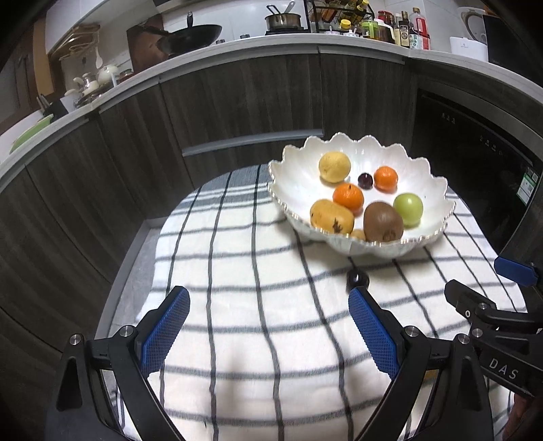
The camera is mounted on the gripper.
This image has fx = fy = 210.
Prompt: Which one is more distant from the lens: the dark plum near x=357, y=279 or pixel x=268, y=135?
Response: pixel x=268, y=135

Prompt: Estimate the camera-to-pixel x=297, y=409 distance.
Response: around 5.3 in

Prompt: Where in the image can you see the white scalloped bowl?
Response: x=295, y=173

